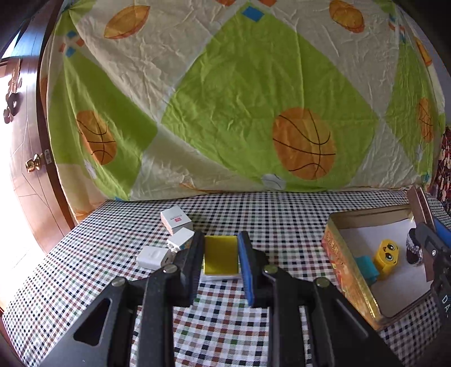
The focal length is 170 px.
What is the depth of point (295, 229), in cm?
29.1
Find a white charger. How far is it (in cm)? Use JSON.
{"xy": [152, 258], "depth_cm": 23.0}
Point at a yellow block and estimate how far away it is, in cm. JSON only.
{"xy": [221, 249], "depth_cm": 12.3}
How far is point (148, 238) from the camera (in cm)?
30.2
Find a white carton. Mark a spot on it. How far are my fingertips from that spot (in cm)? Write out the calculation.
Where the fingertips would meet: at (220, 238), depth ~ 13.1 cm
White carton: at (174, 219), depth ~ 31.2 cm
Forward = object depth - fingertip depth = 31.2 - 13.1 = 18.1 cm
Right of the fingertips ~ -8.5 cm
Down from the fingertips ~ 1.5 cm
Straight-line distance = sqrt(forward**2 + right**2 + down**2) = sqrt(18.1**2 + (-8.5)**2 + 1.5**2) = 20.1 cm
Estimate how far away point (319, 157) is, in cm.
32.8
